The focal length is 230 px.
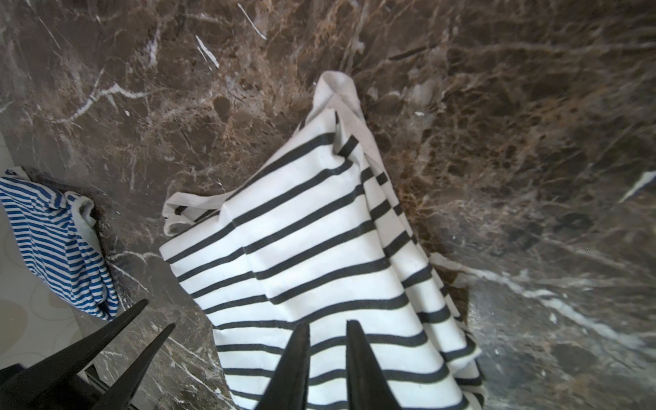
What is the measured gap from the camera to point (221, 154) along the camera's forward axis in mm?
179

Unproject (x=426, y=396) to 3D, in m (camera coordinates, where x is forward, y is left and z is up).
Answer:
(0.118, -0.051, -0.092)

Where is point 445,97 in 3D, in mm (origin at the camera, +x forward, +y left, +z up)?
(110, -56, 47)

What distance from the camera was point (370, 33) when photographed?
116mm

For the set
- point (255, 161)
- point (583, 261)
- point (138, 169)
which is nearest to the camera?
point (583, 261)

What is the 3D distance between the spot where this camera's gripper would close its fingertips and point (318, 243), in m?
0.047

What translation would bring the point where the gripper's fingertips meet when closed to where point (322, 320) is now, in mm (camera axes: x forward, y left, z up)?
(46, 4, -16)

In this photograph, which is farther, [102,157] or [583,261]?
[102,157]

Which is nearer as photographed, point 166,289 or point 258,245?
point 258,245

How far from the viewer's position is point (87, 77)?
22.6 centimetres

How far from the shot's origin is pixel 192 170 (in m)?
0.198

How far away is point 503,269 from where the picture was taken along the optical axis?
0.118m

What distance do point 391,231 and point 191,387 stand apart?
1.199 feet

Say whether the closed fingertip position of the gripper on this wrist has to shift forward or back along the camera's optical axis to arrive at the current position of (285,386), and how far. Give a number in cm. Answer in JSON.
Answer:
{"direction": "back", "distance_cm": 3.2}

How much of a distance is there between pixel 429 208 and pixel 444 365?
0.075 m

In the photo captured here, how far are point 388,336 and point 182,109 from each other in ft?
0.692

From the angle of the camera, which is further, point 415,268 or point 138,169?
point 138,169

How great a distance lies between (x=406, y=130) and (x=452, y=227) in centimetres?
5.4

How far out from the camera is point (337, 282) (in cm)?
13.0

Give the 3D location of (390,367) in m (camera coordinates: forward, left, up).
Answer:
(0.124, -0.034, -0.082)

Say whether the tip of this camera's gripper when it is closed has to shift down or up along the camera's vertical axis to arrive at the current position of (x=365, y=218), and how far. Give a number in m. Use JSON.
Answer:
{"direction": "up", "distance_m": 0.044}

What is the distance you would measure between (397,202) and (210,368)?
29.7cm

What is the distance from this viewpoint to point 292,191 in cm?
13.0

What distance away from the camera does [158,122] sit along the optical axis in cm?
20.0

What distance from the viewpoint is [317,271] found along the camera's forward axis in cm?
13.5

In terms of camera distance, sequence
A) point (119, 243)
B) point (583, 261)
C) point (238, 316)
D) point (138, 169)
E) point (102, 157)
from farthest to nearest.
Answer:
point (119, 243)
point (102, 157)
point (138, 169)
point (238, 316)
point (583, 261)
